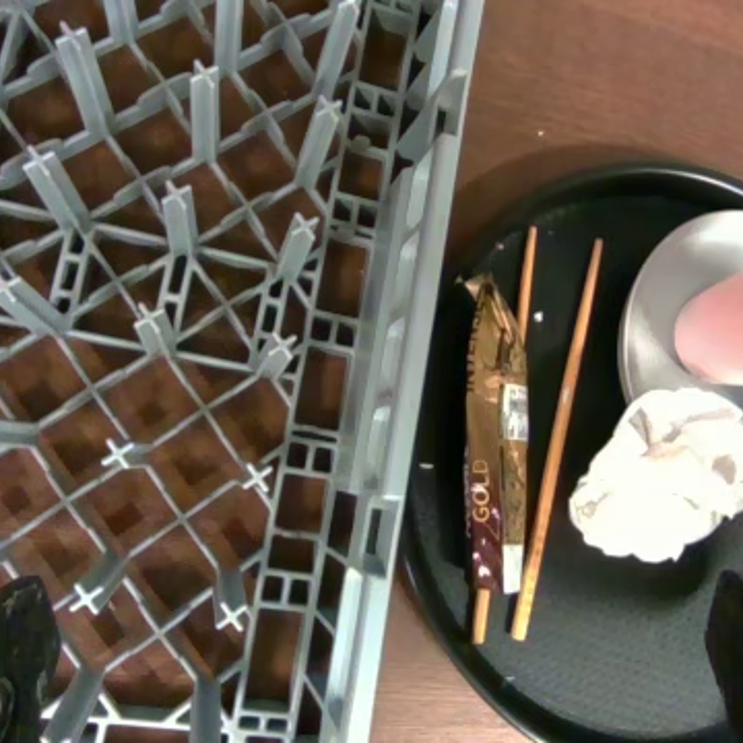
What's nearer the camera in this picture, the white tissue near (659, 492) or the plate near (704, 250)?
the white tissue
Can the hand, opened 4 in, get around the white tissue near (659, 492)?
yes
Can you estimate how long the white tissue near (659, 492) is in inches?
~4.1 in
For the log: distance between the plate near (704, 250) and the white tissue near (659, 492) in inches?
~6.4 in
